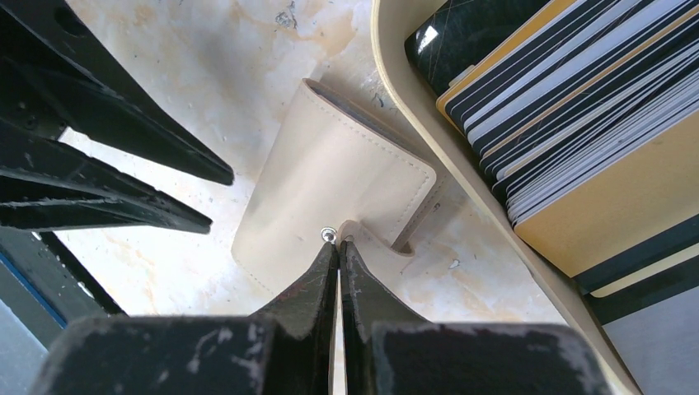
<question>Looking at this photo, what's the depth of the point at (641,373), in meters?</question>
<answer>Roughly 0.118 m</answer>
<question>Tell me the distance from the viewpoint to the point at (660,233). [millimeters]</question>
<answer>Roughly 114 mm</answer>
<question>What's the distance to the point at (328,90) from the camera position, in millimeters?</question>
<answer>Roughly 159 mm</answer>
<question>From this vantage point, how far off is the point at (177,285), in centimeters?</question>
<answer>Roughly 25.3 cm</answer>
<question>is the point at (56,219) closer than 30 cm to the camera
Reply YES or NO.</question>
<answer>YES</answer>
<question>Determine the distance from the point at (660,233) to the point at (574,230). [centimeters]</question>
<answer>Roughly 2.7 cm</answer>
